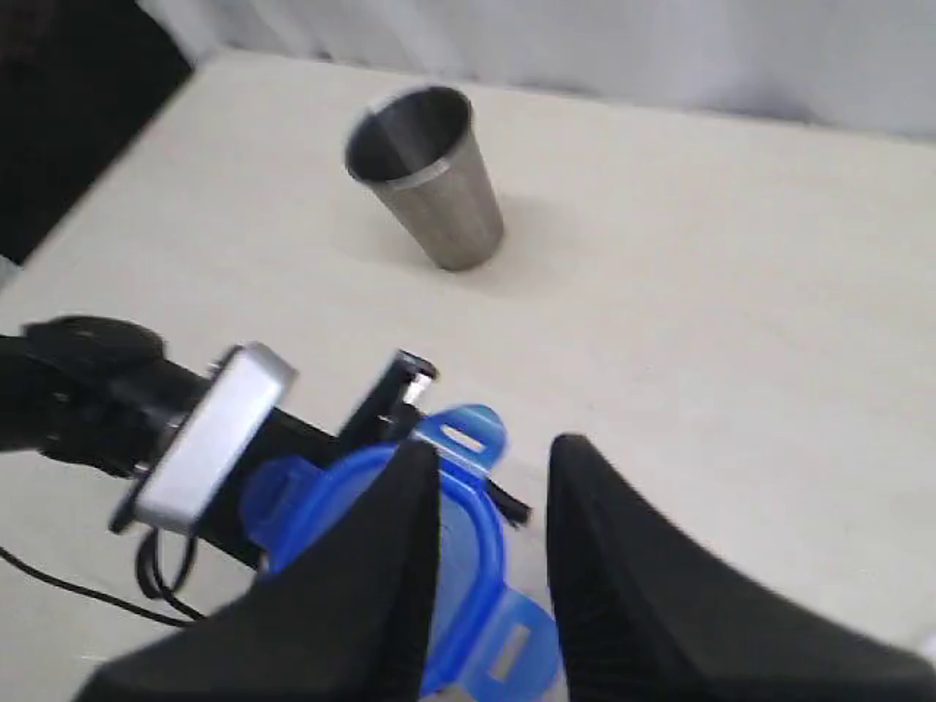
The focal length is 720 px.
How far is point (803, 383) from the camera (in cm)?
41.6
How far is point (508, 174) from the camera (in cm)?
57.3
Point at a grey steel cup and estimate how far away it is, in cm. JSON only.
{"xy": [411, 149], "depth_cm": 49.8}
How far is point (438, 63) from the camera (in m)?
0.647
